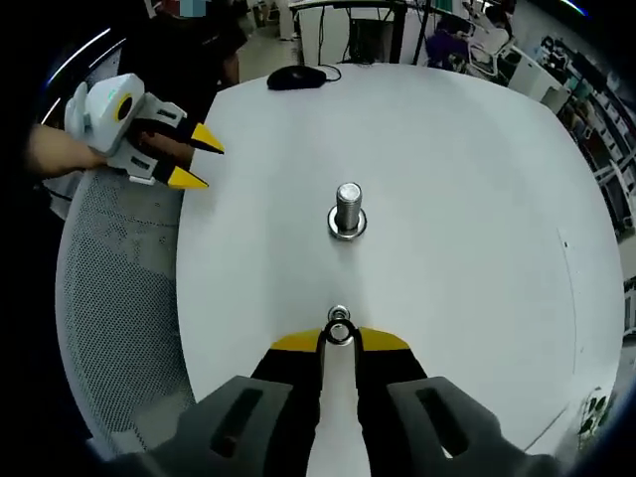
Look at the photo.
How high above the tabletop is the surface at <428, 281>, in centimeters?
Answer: 0.0 cm
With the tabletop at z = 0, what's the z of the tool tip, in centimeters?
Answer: 6.2 cm
